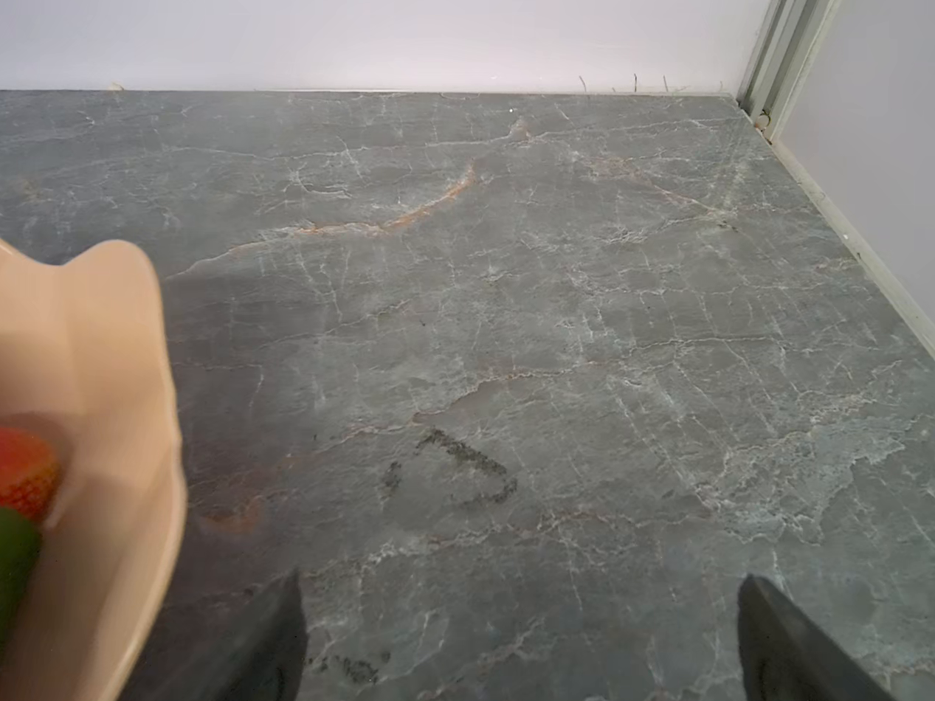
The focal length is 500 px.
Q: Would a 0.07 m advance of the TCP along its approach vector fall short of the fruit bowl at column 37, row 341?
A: yep
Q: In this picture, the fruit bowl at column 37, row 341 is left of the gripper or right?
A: Left, judging by the image.
